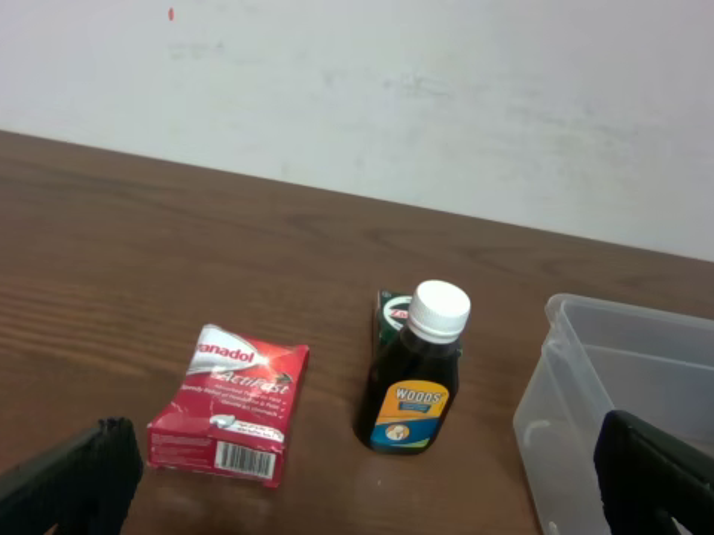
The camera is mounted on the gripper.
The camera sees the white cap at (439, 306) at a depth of 24.5 cm.
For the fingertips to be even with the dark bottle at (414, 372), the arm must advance 13.7 cm.
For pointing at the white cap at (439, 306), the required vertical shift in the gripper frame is down.
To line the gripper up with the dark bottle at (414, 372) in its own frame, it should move 3.2 cm to the right and 9.1 cm down.
